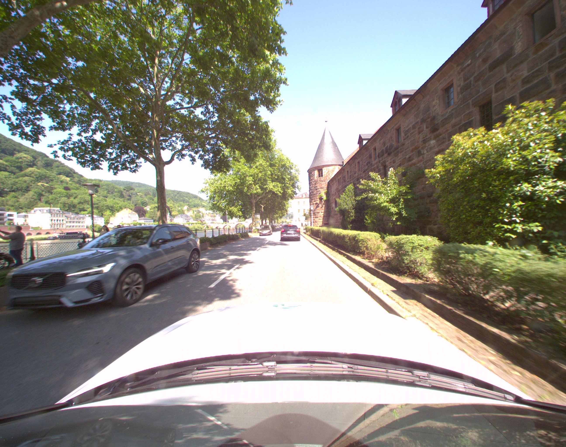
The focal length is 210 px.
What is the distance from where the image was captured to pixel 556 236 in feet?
18.0

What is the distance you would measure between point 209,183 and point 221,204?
5.00m

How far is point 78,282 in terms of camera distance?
12.8 ft

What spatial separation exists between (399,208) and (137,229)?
12.5 meters

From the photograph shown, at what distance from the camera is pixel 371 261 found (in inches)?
252

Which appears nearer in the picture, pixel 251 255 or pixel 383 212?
pixel 251 255

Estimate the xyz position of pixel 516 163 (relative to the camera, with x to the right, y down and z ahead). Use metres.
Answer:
(5.94, -1.50, 5.48)

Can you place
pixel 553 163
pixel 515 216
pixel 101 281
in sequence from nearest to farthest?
pixel 101 281
pixel 553 163
pixel 515 216

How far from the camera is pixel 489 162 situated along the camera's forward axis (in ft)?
20.8

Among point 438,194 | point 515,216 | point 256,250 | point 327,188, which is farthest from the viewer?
point 327,188

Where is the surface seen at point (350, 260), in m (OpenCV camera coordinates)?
(2.27, 1.36, 7.58)

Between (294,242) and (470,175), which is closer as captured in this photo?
(470,175)

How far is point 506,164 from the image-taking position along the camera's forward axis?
550 cm

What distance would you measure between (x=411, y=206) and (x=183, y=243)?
13469 millimetres

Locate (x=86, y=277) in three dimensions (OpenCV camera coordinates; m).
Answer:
(-3.87, 1.06, 4.09)

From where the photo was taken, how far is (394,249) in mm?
4738

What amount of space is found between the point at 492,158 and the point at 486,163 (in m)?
0.47

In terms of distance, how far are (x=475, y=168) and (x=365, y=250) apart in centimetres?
424

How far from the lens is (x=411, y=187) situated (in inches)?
483

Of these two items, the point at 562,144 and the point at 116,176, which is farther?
the point at 116,176

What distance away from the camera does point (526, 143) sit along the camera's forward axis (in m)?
5.29

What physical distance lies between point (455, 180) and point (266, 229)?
2672cm

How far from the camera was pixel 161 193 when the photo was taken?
13295 mm
